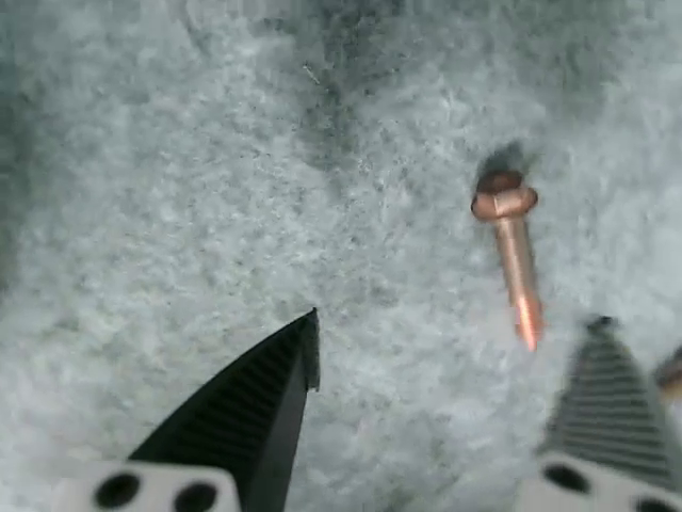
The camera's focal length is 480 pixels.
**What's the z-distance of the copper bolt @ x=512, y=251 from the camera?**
16.3 centimeters

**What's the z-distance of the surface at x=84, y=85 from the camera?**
12.8 centimeters

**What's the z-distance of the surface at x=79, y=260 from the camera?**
14.7 centimeters

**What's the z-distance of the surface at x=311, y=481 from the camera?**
20.3 centimeters

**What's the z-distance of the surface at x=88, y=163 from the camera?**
13.6 centimeters

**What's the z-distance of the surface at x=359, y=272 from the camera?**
16.6 centimeters

